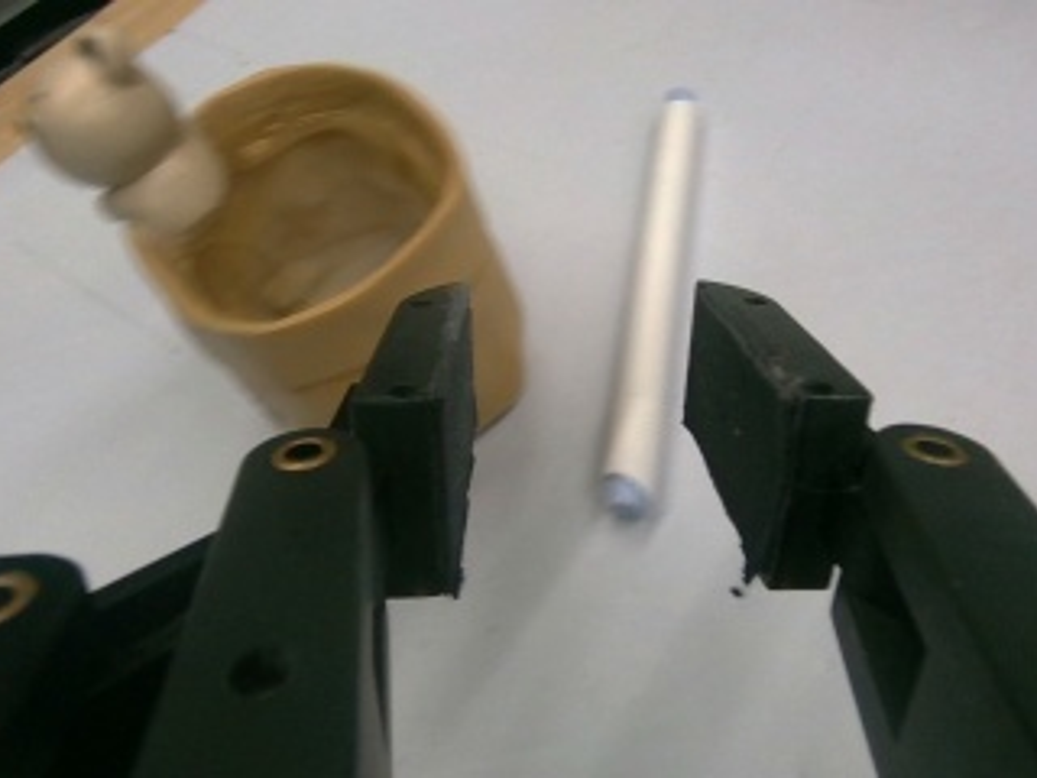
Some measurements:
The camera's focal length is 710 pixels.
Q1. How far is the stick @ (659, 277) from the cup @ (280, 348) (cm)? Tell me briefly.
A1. Straight-line distance, the stick @ (659, 277) to the cup @ (280, 348): 11.4 cm.

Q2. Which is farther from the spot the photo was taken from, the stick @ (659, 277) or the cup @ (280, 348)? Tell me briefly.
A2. For the stick @ (659, 277) versus the cup @ (280, 348), the deeper object is the stick.

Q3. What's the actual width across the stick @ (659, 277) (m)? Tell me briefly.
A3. The breadth of the stick @ (659, 277) is about 0.016 m.

